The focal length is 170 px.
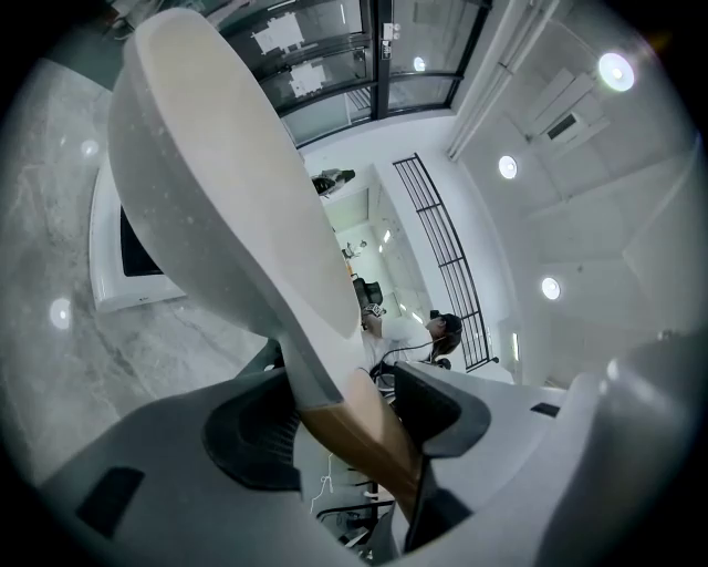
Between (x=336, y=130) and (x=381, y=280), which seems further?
(x=381, y=280)

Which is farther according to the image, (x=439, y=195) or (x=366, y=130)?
(x=439, y=195)

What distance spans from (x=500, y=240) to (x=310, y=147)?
15.784 ft

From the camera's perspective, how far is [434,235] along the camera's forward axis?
138.08 inches

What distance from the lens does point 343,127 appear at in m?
2.47

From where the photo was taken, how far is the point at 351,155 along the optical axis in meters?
3.02

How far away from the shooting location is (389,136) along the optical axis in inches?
106.69

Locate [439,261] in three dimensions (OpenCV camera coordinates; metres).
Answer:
(2.006, -0.493, 3.512)

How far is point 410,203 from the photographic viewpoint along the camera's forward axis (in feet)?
11.60

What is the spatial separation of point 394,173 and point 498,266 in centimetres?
346.1

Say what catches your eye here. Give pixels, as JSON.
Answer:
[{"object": "stove", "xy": [123, 266]}, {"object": "handle", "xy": [370, 437]}]

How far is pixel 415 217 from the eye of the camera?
3542mm

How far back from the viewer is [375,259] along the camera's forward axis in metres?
6.75

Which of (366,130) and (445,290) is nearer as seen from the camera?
(366,130)

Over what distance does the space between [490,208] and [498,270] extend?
156.8 centimetres

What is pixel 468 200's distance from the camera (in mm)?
3388

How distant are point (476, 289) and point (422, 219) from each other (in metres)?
2.10

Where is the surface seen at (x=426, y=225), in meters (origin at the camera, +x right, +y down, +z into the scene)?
(1.720, -1.335, 3.518)
